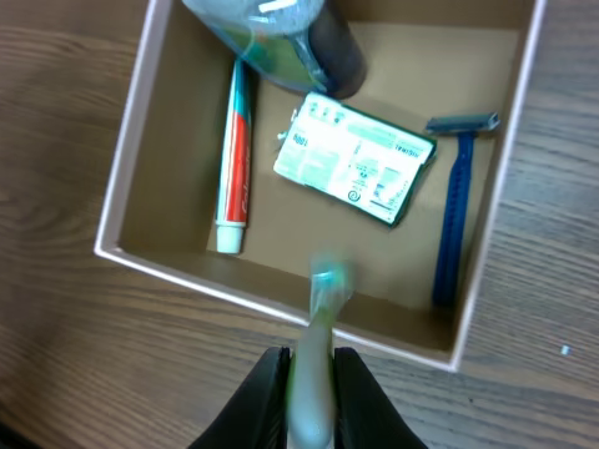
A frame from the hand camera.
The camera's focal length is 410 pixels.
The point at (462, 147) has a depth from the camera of 24.8 centimeters.
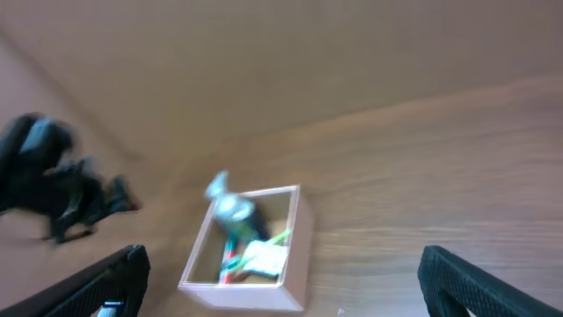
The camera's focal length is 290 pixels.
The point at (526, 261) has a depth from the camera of 39.3 centimeters.
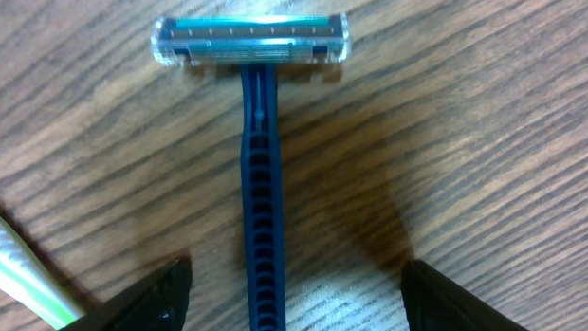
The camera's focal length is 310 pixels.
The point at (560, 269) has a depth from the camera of 9.7 centimeters.
